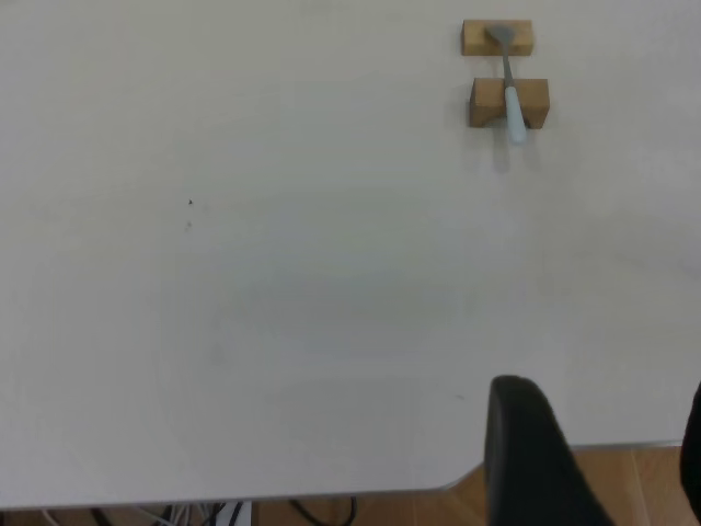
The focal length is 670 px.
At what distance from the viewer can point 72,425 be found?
479 mm

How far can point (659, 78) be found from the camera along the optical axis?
1.999ft

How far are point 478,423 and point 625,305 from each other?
0.15 metres

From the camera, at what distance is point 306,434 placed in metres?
0.47

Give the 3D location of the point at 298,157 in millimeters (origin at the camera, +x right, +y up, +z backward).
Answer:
(-51, 99, -580)

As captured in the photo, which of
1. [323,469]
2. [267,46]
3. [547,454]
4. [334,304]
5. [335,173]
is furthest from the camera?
[267,46]

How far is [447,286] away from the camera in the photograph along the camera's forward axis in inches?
20.53

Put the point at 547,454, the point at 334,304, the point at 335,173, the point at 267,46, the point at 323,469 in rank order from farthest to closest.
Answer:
the point at 267,46
the point at 335,173
the point at 334,304
the point at 323,469
the point at 547,454

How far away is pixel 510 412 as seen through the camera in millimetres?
108

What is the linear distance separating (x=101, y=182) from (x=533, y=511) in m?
0.55

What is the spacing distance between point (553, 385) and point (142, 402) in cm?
29.5

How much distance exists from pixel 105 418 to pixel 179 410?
52mm

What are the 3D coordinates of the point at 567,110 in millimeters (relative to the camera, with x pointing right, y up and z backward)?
(185, 142, -596)

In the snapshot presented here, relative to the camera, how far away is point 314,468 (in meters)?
0.46

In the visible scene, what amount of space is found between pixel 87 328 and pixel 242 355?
0.12 meters

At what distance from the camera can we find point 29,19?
66.1 cm

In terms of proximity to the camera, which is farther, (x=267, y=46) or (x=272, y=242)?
(x=267, y=46)

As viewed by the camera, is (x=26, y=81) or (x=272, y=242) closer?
(x=272, y=242)

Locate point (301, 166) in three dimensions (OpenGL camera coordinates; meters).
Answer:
(-0.048, 0.090, -0.575)

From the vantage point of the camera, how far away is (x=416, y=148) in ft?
1.91

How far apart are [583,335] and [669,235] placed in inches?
4.60

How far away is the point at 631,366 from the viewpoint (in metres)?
0.49

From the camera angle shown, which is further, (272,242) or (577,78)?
(577,78)
